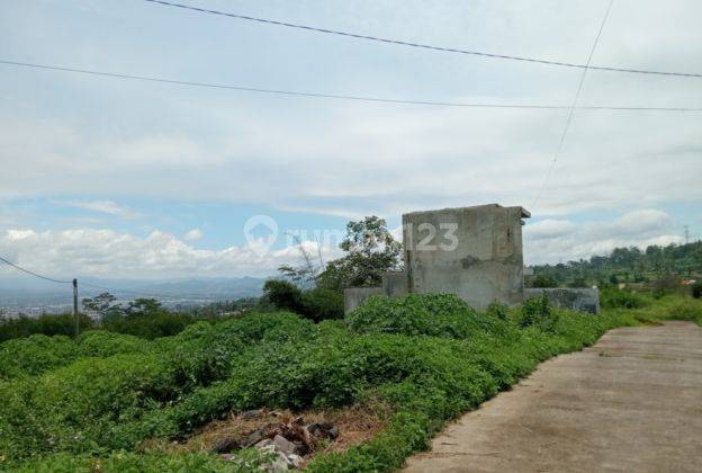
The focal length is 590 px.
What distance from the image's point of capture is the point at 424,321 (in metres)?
9.75

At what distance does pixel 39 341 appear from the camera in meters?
13.6

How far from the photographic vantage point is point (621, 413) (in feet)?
19.6

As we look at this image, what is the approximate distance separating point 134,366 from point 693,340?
11508 mm

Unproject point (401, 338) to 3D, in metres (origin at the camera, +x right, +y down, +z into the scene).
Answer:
(0.68, 1.37, 7.98)

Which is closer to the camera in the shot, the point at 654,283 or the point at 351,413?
the point at 351,413

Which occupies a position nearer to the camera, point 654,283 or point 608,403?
point 608,403

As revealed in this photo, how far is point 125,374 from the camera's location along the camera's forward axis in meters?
7.77

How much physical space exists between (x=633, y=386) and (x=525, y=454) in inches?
130

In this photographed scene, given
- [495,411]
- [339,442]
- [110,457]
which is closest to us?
[110,457]

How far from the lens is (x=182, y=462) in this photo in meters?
3.94

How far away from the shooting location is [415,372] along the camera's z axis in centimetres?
648

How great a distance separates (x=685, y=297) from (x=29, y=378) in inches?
953

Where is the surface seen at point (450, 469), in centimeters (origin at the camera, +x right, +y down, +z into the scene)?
(76, 178, 453)

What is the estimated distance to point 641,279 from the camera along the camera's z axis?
135ft

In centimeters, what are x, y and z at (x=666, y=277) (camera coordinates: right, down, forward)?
(1695, 221, 3173)

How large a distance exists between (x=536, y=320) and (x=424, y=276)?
13.4 ft

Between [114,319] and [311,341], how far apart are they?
16.6 m

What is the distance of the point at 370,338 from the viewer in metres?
7.64

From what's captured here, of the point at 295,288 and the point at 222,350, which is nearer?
the point at 222,350

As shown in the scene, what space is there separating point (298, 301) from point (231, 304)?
7648mm

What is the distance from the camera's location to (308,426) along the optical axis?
538 centimetres

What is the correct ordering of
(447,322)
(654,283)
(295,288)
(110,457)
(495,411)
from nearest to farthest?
(110,457)
(495,411)
(447,322)
(295,288)
(654,283)
